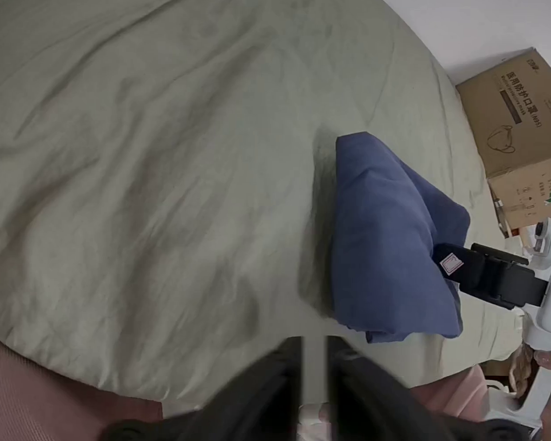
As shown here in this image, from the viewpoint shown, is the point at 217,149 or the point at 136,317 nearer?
the point at 136,317

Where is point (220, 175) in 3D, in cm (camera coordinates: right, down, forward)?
(-3.4, -2.8, 15.1)

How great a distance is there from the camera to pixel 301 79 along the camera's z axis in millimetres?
220

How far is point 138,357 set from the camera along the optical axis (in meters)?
0.099

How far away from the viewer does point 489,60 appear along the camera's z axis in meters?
0.724

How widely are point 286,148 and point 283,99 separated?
0.051m

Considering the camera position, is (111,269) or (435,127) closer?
(111,269)

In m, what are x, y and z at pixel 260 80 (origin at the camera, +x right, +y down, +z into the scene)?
(-0.016, -0.115, 0.190)

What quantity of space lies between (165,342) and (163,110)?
132 millimetres

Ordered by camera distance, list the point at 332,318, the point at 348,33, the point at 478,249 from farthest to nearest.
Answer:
the point at 348,33, the point at 478,249, the point at 332,318

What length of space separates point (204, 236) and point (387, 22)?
0.785m

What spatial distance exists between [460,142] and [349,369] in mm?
721

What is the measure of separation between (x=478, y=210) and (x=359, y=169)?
1.693ft

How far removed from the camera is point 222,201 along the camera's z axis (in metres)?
0.147

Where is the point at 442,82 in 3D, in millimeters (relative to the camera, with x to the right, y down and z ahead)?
(566, -508, 677)

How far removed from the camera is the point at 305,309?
15.7 centimetres

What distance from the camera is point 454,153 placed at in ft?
1.512

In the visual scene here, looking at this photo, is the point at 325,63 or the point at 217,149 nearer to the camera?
the point at 217,149

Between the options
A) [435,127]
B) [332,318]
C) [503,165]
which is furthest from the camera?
[503,165]

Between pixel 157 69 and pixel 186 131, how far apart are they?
0.056 m

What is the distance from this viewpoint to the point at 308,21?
0.269 m

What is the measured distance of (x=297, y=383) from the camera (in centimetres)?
7.8

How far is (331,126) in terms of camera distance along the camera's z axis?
0.222 meters
